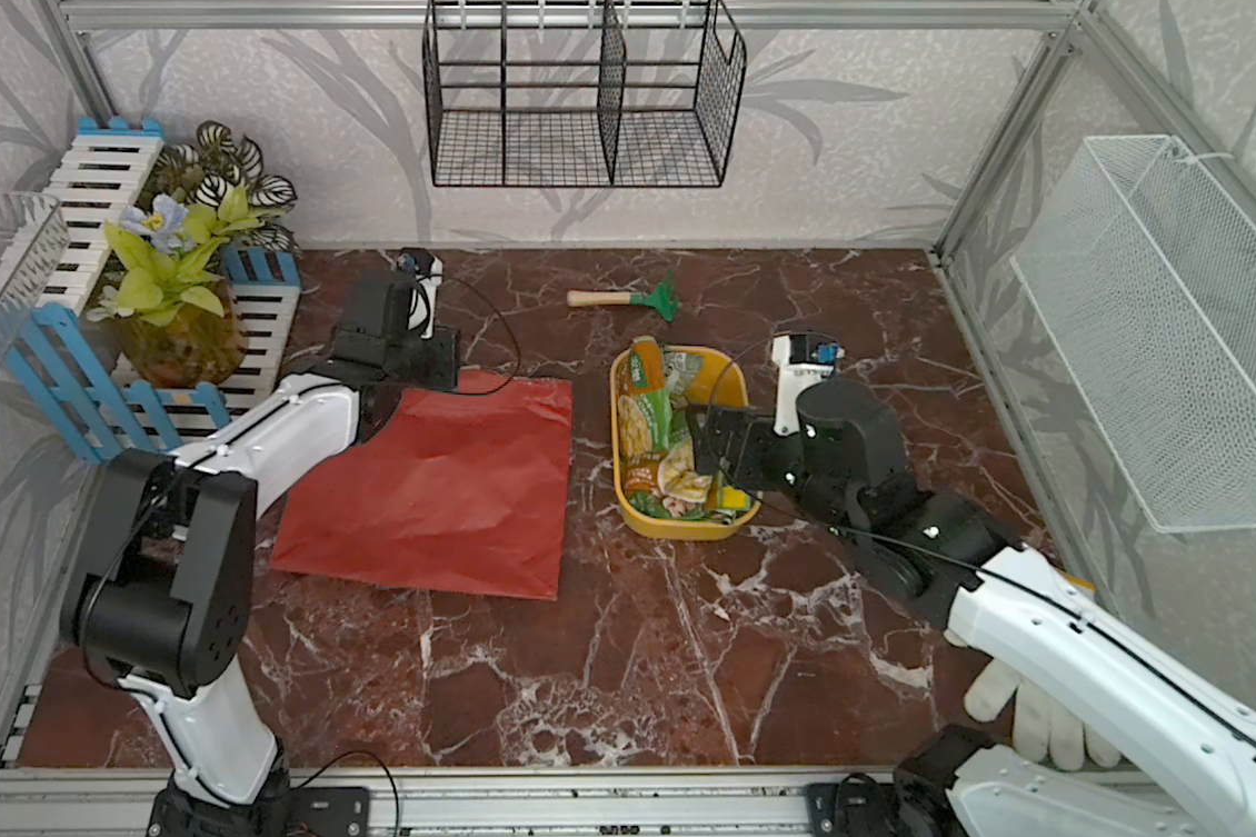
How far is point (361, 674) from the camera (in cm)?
84.5
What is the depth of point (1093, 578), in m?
0.954
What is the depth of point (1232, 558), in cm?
79.0
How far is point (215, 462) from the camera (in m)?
0.527
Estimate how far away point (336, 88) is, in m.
1.068
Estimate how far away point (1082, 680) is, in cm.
47.7
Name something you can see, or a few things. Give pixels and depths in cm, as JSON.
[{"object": "potted artificial plant", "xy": [178, 297], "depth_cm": 85.0}, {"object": "white wire basket", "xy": [1239, 407], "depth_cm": 63.0}, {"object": "black wire basket", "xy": [521, 89], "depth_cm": 106.1}]
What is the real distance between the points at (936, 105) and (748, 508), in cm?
61.8
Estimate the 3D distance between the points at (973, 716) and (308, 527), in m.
0.718
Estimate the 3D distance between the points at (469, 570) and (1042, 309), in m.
0.681
